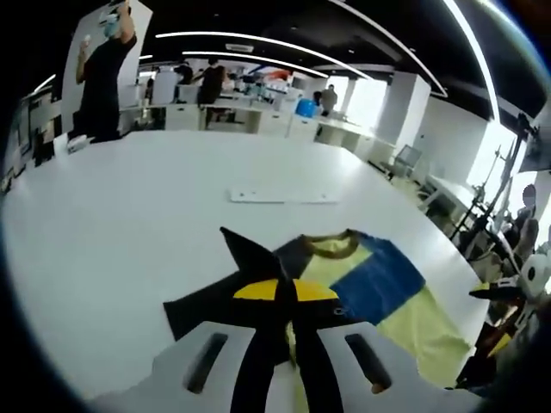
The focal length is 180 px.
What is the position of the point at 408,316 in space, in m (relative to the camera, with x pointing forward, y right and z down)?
(0.232, 0.230, 0.206)

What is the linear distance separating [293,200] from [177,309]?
0.353 meters

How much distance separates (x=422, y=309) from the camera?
245 millimetres

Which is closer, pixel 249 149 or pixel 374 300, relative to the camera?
pixel 374 300

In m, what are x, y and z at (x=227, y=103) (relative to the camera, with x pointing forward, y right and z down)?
(2.064, -0.736, -1.324)

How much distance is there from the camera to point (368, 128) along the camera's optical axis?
161.02 inches

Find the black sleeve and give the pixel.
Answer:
(250, 257)

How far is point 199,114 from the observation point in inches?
71.20

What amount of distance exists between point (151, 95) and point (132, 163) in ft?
6.375

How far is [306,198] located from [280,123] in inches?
77.68

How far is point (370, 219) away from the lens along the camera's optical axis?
46.9cm

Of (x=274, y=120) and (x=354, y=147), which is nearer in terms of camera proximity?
(x=274, y=120)

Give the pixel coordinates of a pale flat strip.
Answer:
[284, 196]

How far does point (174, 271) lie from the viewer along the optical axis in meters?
0.224

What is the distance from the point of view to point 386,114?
3.418 m

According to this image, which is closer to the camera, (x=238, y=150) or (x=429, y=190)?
(x=238, y=150)

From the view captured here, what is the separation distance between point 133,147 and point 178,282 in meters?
0.644

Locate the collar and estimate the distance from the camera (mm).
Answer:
(331, 245), 345 mm

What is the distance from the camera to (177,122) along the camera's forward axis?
175.6 cm

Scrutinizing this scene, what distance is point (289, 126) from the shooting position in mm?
2232
